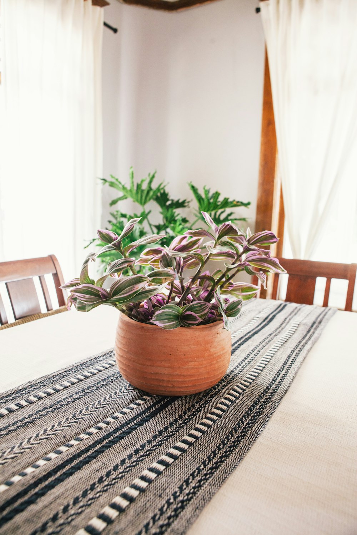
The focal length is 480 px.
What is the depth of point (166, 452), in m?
0.706
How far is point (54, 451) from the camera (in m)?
0.703
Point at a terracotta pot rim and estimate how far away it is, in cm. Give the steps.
Pixel: (152, 326)
Edge pixels: (123, 320), (222, 327)
Size in the image = sqrt((222 - 123)^2 + (327 - 320)^2) = 99 px
True size: about 17.9 cm
Depth = focal length * true size / size in the image = 480 * 17.9 / 99 = 86.8 cm
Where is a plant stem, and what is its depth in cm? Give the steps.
Pixel: (194, 279)
Edge pixels: (178, 305), (215, 241)
Size in the image = sqrt((215 - 178)^2 + (305 - 241)^2) = 74 px
True size: about 13.0 cm
Depth = focal length * true size / size in the image = 480 * 13.0 / 74 = 84.3 cm
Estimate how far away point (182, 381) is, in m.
0.819
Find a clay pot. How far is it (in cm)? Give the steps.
Pixel: (172, 356)
Edge pixels: (115, 353), (228, 359)
Size in the image = sqrt((228 - 115)^2 + (359 - 353)^2) = 113 px
True size: about 19.6 cm
Depth = focal length * true size / size in the image = 480 * 19.6 / 113 = 83.3 cm
